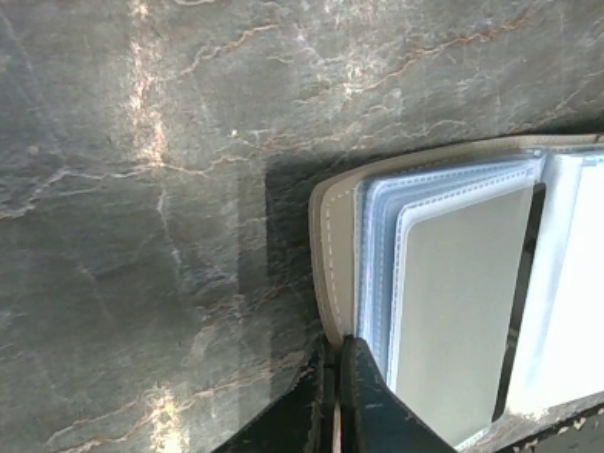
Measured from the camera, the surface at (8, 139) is 0.108 m away.
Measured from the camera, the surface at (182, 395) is 0.145 m away.
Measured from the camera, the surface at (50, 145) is 0.112 m away.
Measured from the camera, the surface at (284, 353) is 0.156 m away.
